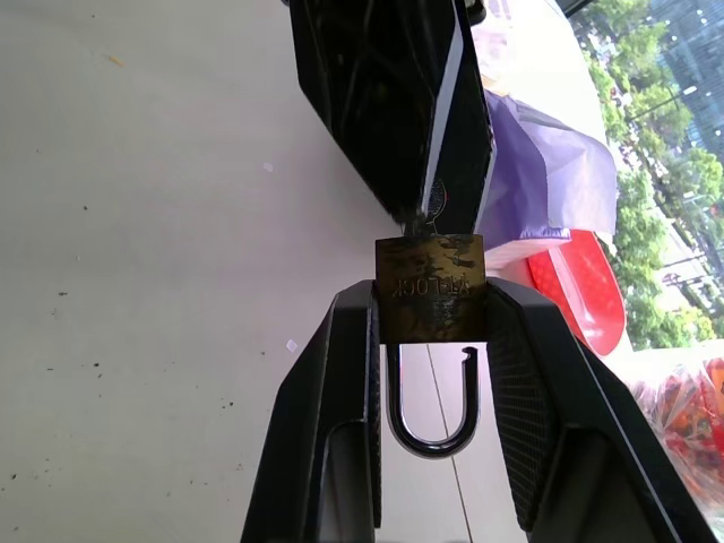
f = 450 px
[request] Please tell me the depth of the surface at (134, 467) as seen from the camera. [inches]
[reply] Maybe 6.0in.
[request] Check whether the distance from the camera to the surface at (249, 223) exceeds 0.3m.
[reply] No
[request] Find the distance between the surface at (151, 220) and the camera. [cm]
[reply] Roughly 18.9cm.
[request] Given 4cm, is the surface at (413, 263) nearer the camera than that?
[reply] No
